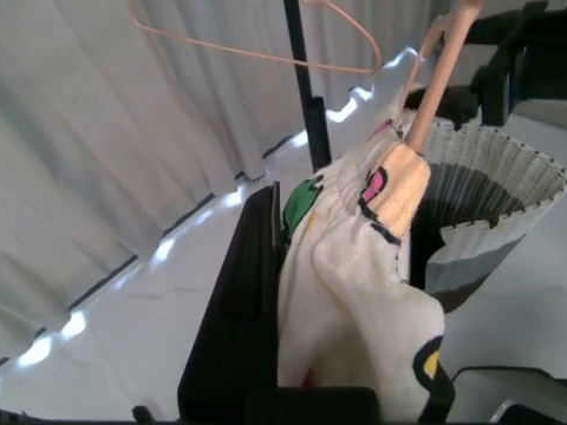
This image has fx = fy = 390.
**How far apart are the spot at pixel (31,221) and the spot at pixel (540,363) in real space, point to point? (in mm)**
1545 mm

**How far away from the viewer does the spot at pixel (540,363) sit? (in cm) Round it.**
108 cm

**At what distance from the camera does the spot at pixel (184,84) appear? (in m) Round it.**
1.28 m

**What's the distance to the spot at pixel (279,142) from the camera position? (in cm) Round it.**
171 cm

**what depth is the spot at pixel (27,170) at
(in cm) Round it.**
108 cm

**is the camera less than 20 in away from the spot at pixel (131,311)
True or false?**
false

